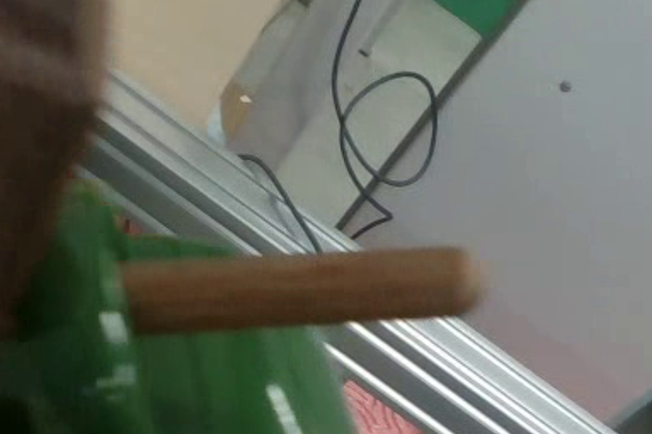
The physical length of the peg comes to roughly 4.4cm.
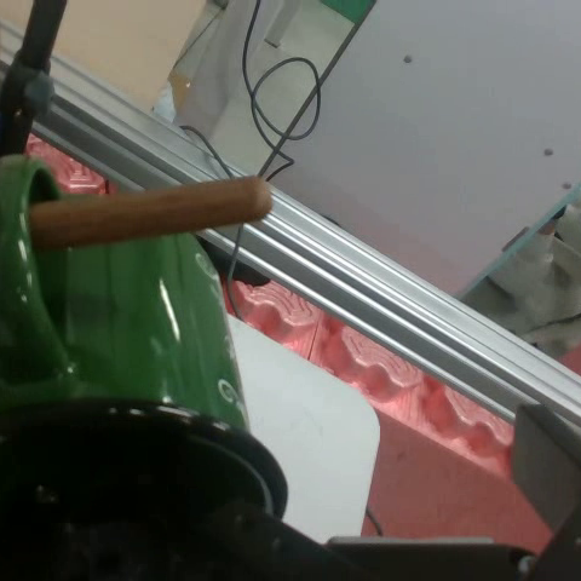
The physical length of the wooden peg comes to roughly 4.6cm.
